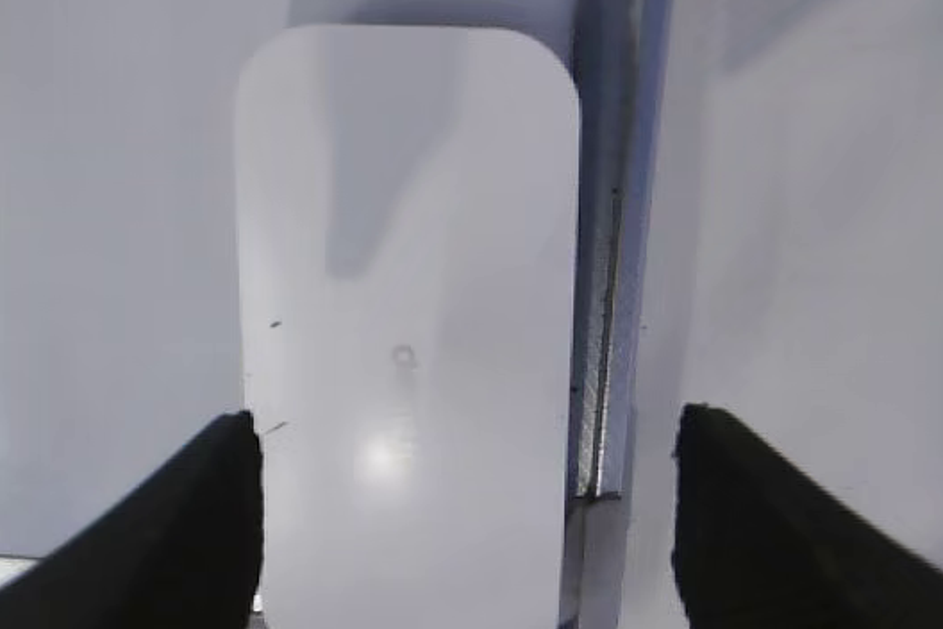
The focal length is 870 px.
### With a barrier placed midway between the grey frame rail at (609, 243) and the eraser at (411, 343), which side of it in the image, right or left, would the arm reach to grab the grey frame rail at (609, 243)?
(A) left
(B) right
B

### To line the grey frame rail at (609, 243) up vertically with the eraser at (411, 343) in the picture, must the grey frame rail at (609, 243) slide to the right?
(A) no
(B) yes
A

